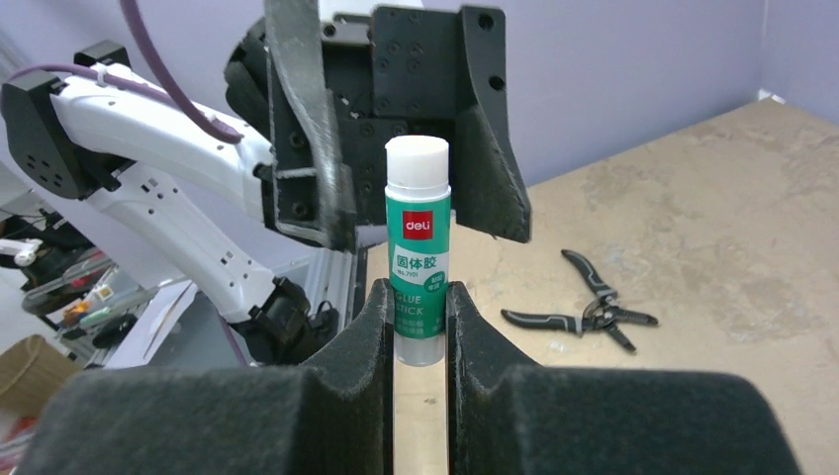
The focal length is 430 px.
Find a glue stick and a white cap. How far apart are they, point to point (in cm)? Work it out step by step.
Glue stick: pixel (418, 190), depth ≈ 11.8 cm
White cap: pixel (418, 152), depth ≈ 11.5 cm
Difference in the image plane ≈ 1.0 cm
Depth difference = 11.8 − 11.5 = 0.3 cm
Distance = √(difference in the image plane² + depth difference²) = √(1.0² + 0.3²) = 1.0 cm
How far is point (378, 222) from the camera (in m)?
0.207
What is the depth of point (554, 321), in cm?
49.9
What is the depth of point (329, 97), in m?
0.161
